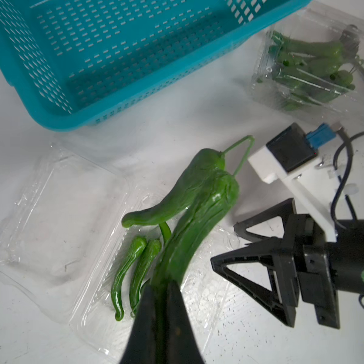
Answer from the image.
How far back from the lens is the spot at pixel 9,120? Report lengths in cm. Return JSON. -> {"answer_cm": 25.0}
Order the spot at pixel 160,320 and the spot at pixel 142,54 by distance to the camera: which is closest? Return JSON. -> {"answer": "spot at pixel 160,320"}
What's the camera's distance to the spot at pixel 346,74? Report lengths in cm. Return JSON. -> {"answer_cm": 33.1}
